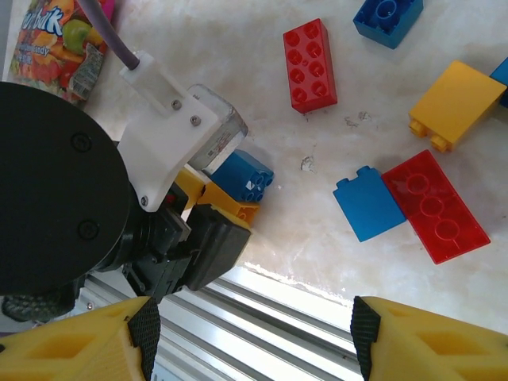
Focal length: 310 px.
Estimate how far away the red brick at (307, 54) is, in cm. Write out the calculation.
Actual size ≈ 6.6 cm
Opposite edges: (302, 24), (316, 109)
Size in the image = √((316 - 302)² + (109 - 24)²) = 86 px
Distance = focal length × actual size / size in the image = 310 × 6.6 / 86 = 23.8 cm
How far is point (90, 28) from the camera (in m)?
0.377
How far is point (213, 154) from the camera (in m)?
0.198
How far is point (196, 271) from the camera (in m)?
0.211
